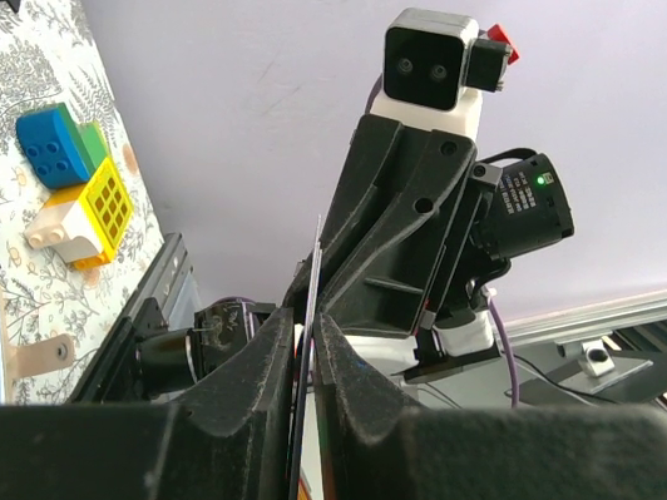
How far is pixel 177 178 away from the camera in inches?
27.98

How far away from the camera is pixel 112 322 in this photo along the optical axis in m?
0.47

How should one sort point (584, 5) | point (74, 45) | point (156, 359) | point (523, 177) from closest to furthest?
1. point (523, 177)
2. point (156, 359)
3. point (74, 45)
4. point (584, 5)

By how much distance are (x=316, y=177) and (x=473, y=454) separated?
0.70m

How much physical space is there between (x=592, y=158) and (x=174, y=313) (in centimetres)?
64.1

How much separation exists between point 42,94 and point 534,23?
1.912 ft

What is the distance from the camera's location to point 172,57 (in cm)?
63.5

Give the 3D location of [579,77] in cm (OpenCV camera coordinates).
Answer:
(33.2, -23.3, 68.1)

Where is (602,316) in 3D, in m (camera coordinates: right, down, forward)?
(0.457, 0.113, 0.851)

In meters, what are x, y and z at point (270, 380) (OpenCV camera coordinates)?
(-0.012, 0.024, 0.089)

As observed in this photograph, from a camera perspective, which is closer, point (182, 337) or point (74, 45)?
point (182, 337)

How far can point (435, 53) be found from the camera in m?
0.25

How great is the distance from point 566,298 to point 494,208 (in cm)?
63.4

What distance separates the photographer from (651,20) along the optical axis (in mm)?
651

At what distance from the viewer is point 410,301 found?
9.37 inches

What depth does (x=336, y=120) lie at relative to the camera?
2.267ft

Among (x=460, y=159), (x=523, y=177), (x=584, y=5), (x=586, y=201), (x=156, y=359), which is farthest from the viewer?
(x=586, y=201)

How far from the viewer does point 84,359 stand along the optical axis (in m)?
0.40

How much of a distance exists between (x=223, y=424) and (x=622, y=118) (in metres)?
0.80

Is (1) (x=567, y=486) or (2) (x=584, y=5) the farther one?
(2) (x=584, y=5)

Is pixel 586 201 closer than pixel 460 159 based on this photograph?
No

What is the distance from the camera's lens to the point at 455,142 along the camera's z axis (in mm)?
234

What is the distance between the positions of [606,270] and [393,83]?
2.361 feet
